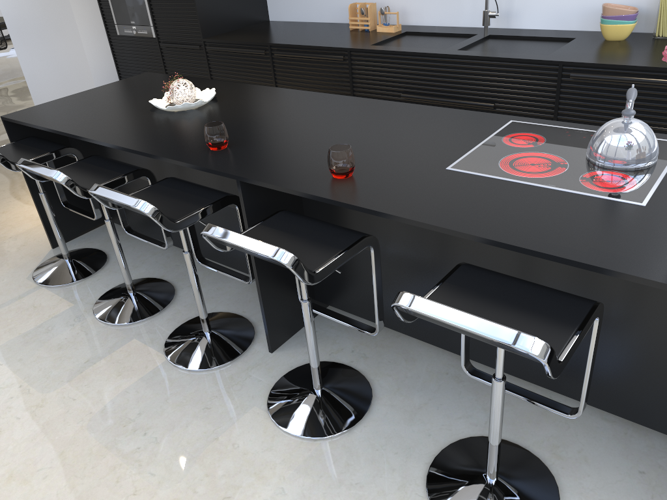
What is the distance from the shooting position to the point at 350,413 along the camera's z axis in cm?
219

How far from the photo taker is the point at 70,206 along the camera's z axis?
136 inches

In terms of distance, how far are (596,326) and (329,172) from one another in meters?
1.03

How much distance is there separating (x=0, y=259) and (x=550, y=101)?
343 centimetres

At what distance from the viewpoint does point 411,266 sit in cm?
226

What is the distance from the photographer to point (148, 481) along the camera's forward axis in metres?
2.04

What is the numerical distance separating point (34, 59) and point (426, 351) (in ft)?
18.8

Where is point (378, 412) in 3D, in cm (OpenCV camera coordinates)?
(17, 62, 222)

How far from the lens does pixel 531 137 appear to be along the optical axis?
86.9 inches

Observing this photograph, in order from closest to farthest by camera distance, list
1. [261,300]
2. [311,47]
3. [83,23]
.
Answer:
[261,300], [311,47], [83,23]

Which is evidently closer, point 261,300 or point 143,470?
point 143,470

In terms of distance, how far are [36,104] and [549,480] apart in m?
6.77

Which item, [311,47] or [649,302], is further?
[311,47]

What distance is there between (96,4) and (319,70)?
2.67 metres

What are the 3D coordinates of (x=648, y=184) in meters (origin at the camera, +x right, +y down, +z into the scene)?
(0.97, -0.20, 1.78)

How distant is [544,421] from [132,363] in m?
1.75

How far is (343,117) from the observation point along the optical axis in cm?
263

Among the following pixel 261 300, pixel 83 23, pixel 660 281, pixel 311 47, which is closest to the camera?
pixel 660 281

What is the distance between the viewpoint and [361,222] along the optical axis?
7.59ft

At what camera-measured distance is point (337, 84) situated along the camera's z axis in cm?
417

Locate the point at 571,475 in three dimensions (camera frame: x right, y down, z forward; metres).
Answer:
(0.78, 0.74, 1.90)

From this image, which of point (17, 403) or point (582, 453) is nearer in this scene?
point (582, 453)

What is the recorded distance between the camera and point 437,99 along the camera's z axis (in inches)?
146
